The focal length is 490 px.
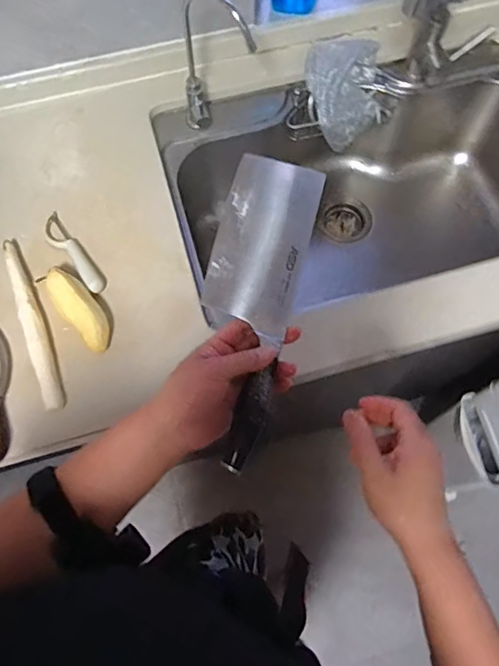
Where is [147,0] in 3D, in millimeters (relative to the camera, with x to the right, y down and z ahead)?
(-159, -517, 760)

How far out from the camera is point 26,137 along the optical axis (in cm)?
80.9

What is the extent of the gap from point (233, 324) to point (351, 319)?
265 millimetres

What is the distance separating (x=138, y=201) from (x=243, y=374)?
1.422 ft

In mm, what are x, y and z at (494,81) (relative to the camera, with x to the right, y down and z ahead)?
(434, -445, 865)

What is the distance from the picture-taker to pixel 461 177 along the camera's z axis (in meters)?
1.011

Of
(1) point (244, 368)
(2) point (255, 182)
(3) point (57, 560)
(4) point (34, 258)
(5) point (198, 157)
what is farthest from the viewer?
(5) point (198, 157)

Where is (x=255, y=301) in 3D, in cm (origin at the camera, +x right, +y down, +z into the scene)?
(0.6, -3.0, 46.3)

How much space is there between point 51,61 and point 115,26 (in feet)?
0.396

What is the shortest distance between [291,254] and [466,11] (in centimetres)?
78.1

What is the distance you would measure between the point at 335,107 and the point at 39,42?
0.495m

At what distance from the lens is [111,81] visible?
0.817 meters

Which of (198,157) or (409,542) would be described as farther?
(198,157)

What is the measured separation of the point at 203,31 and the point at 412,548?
820mm

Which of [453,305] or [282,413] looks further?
[282,413]

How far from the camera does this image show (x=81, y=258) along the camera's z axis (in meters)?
0.700

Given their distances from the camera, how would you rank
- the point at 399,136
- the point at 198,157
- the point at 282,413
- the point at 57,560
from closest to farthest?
1. the point at 57,560
2. the point at 198,157
3. the point at 399,136
4. the point at 282,413

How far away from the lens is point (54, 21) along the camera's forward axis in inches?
29.78

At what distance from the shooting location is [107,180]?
78.3cm

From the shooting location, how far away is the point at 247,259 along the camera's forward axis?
1.530 ft

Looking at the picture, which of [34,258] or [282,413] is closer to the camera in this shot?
[34,258]

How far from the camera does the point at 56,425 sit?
0.633 meters

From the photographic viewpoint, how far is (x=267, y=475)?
4.102 feet
